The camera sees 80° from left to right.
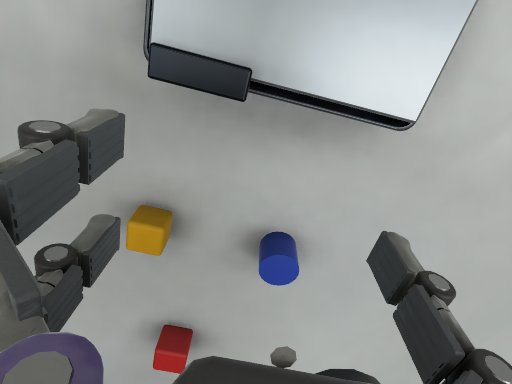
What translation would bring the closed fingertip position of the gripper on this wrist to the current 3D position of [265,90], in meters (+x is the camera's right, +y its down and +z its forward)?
(0.007, -0.075, 0.035)

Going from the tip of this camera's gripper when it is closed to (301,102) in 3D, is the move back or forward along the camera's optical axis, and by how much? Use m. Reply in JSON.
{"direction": "forward", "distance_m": 0.034}

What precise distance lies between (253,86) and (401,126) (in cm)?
9.6

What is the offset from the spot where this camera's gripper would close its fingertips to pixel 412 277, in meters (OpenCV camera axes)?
(0.068, 0.023, -0.024)

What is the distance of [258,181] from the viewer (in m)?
0.269

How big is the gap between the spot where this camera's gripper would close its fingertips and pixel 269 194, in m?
0.123

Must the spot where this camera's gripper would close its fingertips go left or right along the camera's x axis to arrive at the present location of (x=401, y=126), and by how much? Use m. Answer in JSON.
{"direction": "right", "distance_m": 0.093}

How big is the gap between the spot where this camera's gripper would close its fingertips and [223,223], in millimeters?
142

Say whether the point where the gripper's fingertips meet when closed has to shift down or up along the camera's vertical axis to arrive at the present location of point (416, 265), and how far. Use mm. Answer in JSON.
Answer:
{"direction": "down", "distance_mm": 19}

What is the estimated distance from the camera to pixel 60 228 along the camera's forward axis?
0.300m

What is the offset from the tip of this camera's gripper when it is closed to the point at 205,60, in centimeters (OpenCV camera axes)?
(-2.4, -8.0, 0.4)

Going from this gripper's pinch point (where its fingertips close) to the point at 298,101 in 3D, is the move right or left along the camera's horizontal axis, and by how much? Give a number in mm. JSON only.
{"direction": "right", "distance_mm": 27}

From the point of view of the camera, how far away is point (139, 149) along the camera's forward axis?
258 millimetres

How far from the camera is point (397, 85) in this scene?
168mm

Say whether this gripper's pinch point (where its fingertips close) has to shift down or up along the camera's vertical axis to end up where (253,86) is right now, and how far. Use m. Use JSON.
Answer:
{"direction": "up", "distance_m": 0.078}

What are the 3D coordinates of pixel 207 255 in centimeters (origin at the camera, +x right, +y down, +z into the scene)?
(-4.9, 6.4, 31.1)

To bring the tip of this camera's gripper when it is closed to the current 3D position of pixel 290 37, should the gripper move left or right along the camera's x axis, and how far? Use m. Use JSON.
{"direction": "right", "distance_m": 0.019}

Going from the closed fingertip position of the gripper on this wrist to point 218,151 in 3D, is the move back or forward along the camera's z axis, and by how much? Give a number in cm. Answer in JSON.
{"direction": "forward", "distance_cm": 10.3}
